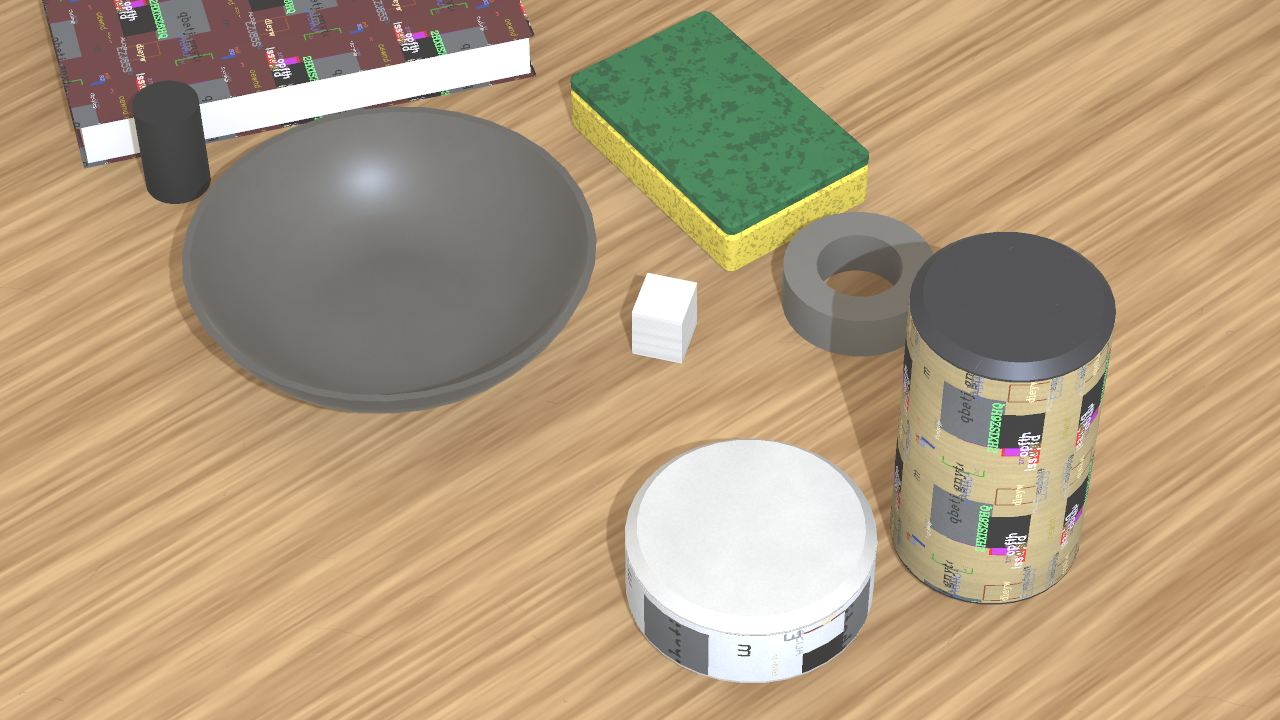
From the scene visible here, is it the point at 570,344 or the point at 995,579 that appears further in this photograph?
the point at 570,344

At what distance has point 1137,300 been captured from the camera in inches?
44.47

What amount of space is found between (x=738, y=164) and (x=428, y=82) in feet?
0.463

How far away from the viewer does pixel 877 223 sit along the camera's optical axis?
1.131m

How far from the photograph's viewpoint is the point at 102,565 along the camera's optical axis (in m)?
1.047

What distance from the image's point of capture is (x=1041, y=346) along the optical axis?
37.32 inches

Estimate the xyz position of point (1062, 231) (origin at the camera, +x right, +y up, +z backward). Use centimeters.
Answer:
(16.2, 4.9, -115.5)

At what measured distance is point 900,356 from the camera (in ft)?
3.645

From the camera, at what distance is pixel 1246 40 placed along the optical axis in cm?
122.8

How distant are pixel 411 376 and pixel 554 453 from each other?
0.206 feet

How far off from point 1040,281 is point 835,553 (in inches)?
4.56

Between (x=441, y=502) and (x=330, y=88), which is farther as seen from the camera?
(x=330, y=88)

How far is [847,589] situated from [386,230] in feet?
0.847

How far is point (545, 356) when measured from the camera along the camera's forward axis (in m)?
1.112

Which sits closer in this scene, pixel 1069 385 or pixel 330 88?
pixel 1069 385

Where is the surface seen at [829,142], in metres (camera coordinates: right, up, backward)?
(0.072, 0.083, -1.151)

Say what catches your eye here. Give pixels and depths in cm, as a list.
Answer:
- bowl (389, 258): 114.1 cm
- sponge (718, 139): 115.2 cm

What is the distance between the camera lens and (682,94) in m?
1.170
